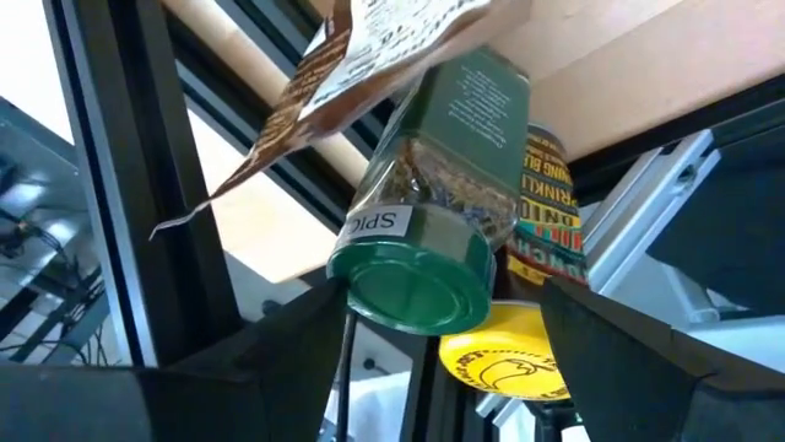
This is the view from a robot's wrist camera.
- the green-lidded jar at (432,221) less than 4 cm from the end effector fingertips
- Yes
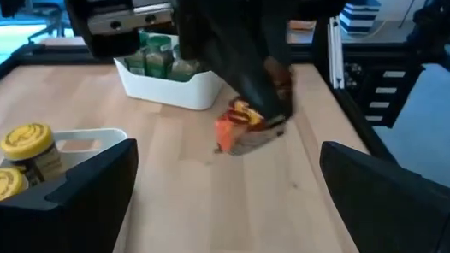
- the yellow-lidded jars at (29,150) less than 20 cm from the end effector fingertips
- No
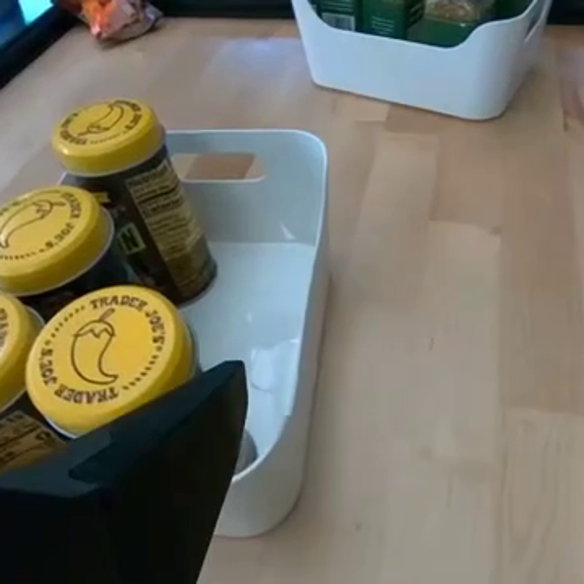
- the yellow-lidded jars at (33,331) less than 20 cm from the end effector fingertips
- Yes
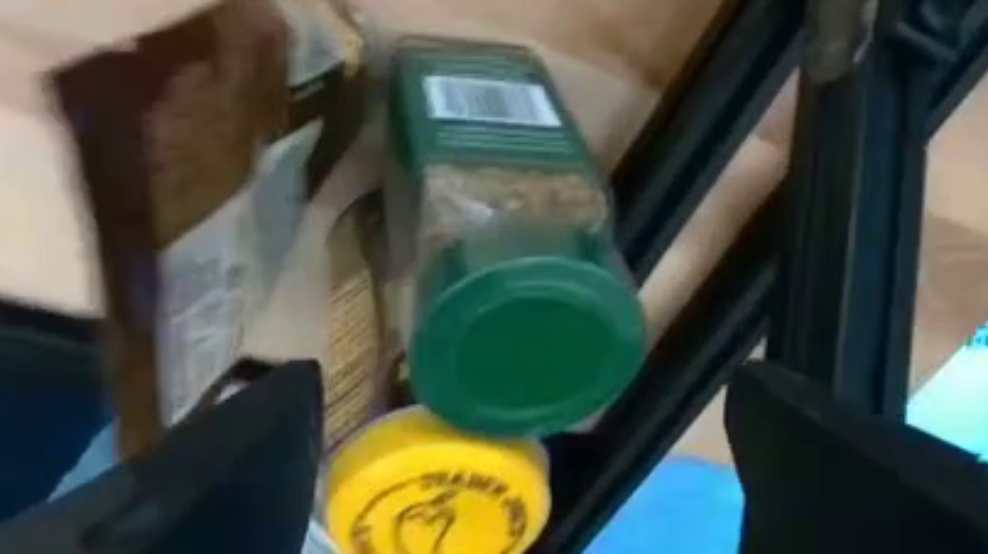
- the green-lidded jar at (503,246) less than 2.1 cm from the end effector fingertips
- No
